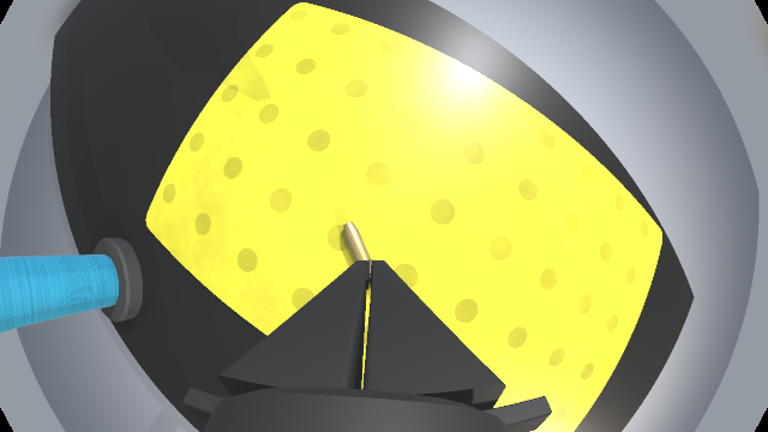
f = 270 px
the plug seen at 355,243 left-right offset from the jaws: 13mm left
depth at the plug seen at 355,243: 181mm
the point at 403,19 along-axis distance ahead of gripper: 171mm
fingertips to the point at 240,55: 249mm
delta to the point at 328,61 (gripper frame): 43mm left, 114mm up, 142mm forward
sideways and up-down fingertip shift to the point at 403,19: 26mm right, 164mm up
